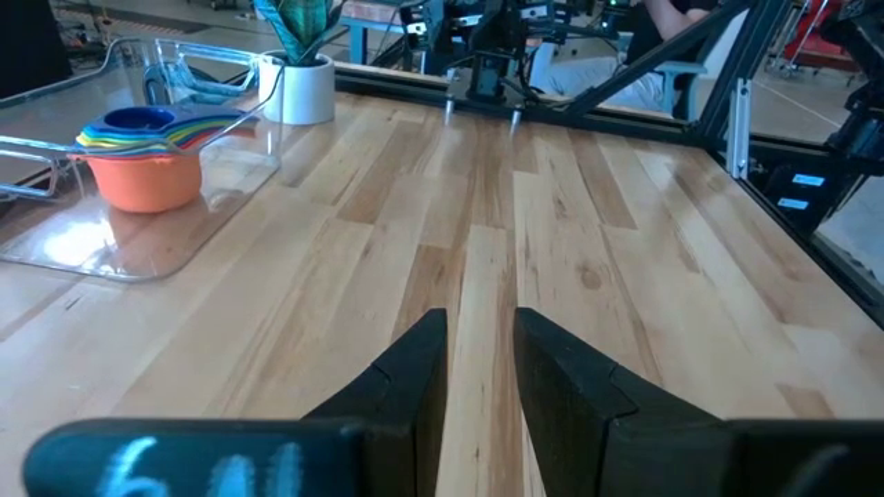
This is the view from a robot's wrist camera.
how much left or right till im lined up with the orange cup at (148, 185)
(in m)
left by 0.254
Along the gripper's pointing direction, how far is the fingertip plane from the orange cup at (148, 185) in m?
0.263
